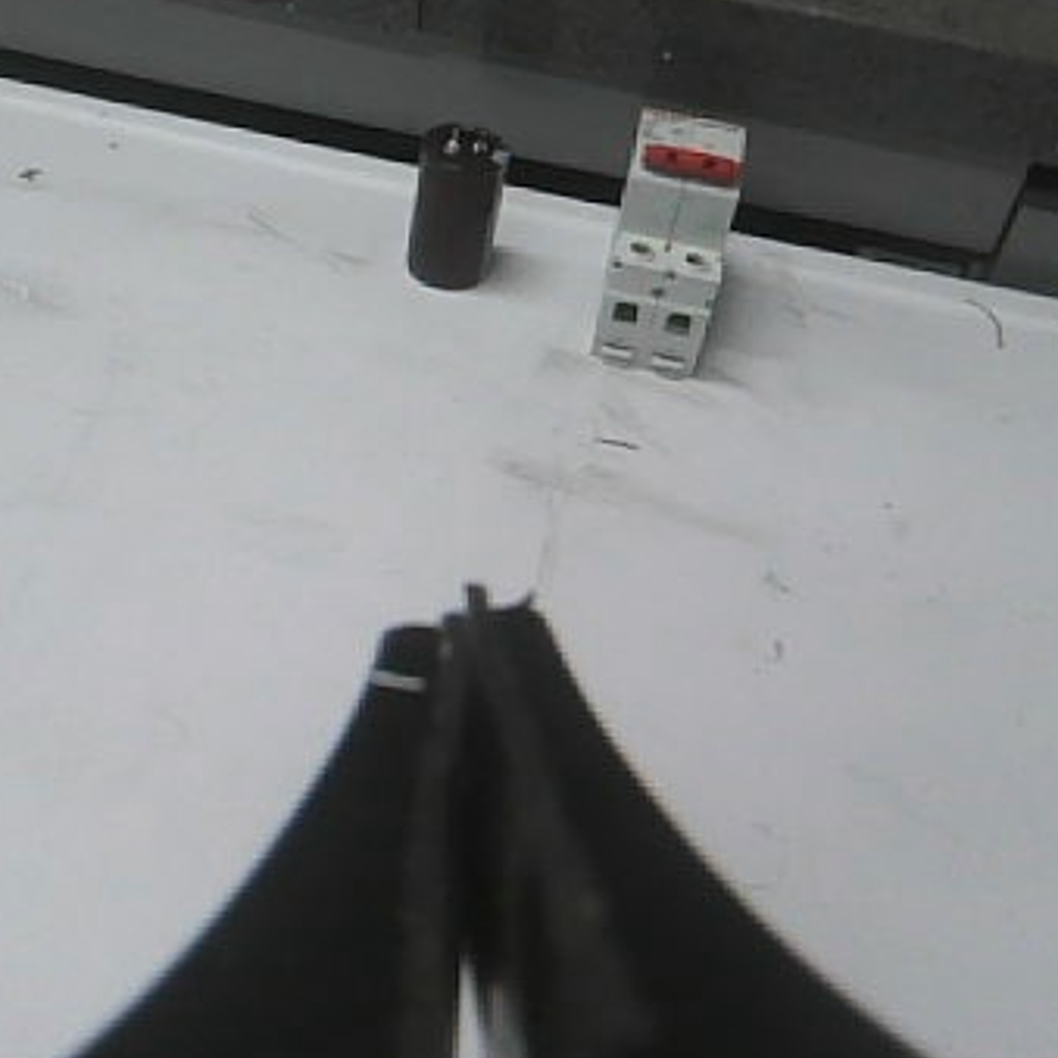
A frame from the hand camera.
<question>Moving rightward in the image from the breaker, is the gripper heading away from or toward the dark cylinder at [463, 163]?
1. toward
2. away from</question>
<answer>2</answer>
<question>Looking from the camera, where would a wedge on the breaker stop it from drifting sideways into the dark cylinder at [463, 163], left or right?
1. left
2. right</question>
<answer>1</answer>
